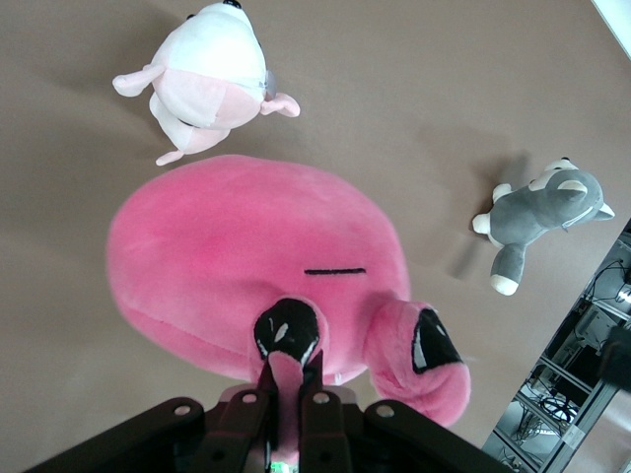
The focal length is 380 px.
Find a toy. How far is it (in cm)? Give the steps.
Location: (245, 257)
Opposite edges: (109, 236), (433, 309)
Apparent size = sqrt((433 - 109)**2 + (309 - 236)**2) = 332 px
Actual size ~ 16.1 cm
Depth = focal length * actual size / apparent size = 380 * 16.1 / 332 = 18.4 cm
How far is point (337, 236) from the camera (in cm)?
19.0
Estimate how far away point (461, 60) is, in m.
0.611
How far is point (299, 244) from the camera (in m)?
0.185
